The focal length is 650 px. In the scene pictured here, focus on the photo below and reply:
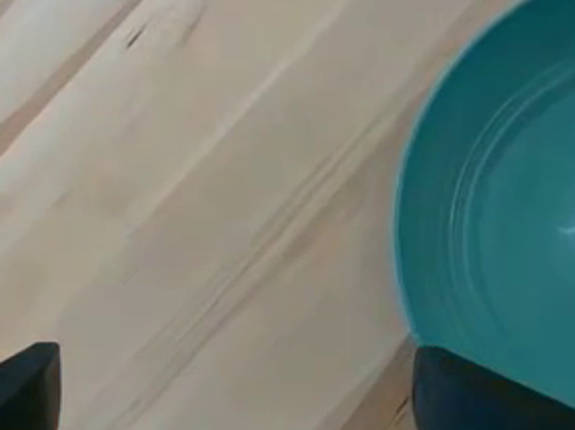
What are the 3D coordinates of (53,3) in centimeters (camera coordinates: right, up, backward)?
(-13.5, 12.2, -36.5)

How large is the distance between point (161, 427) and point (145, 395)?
0.02m

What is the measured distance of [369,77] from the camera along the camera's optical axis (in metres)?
0.34

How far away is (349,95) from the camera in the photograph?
1.129 ft

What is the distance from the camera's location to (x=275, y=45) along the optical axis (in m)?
0.35

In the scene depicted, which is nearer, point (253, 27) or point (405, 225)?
point (405, 225)

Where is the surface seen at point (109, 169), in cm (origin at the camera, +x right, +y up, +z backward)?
(-9.7, 2.5, -34.6)

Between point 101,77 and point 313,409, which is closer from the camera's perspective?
point 313,409

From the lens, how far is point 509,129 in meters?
0.33

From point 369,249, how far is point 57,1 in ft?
0.73

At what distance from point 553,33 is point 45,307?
0.28 meters

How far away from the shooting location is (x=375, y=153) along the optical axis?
1.108 feet

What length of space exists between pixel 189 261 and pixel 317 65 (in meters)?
0.12

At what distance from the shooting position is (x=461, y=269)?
0.32 m

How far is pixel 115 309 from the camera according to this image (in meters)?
0.33

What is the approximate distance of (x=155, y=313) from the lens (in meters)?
0.33

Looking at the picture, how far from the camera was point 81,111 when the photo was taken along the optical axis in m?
0.35

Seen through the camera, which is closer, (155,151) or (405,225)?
(405,225)

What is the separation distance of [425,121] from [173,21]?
0.485 feet

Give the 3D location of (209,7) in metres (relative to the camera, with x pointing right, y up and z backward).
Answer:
(-0.044, 0.112, -0.358)
